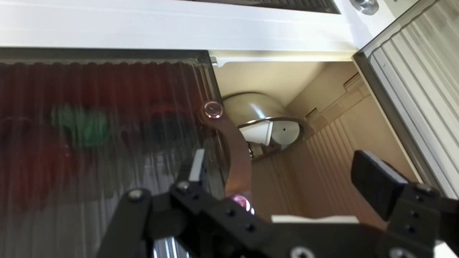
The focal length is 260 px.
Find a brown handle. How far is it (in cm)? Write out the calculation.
Pixel: (214, 118)
Endpoints: (213, 101), (245, 196)
Span in the image = sqrt((245 - 213)**2 + (196 - 101)**2) = 100 px
Physical span ~ 8.4 cm
Distance from the camera = focal length * physical span / span in the image = 260 * 8.4 / 100 = 21.8 cm
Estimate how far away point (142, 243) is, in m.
0.084
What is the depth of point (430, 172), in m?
0.270
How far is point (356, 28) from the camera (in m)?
0.331
